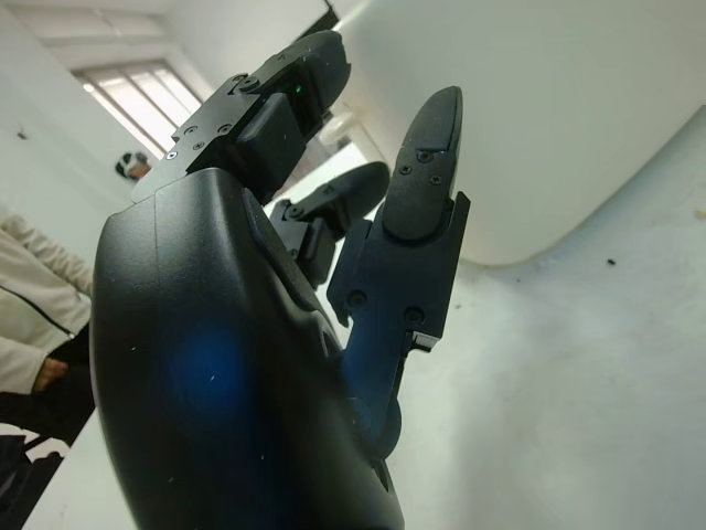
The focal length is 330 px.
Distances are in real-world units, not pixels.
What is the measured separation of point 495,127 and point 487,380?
0.111 m

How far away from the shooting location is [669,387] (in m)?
0.106

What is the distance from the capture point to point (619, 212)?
0.531 feet

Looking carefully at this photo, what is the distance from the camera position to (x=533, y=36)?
128mm

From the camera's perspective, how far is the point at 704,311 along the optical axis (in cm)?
11.3

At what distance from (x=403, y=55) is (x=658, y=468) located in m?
0.161

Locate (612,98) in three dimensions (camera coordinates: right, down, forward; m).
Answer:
(0.120, -0.070, 0.144)

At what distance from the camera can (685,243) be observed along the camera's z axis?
0.433 ft

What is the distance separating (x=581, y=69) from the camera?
13.7 cm

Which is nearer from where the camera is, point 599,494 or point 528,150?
point 599,494

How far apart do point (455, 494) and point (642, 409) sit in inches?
2.86

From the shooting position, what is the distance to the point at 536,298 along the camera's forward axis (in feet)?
0.523

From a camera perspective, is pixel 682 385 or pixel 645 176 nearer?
pixel 682 385

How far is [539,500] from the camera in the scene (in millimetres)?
108

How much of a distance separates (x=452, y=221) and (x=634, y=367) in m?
0.099

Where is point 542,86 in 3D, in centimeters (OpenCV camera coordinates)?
(8.3, -7.1, 13.7)

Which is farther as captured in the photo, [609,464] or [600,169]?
[600,169]

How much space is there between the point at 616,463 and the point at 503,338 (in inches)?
2.41

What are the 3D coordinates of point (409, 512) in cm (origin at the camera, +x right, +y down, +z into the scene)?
(2.6, 10.4, 13.2)

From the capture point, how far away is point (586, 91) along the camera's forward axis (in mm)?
141

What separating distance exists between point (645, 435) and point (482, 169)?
112 mm
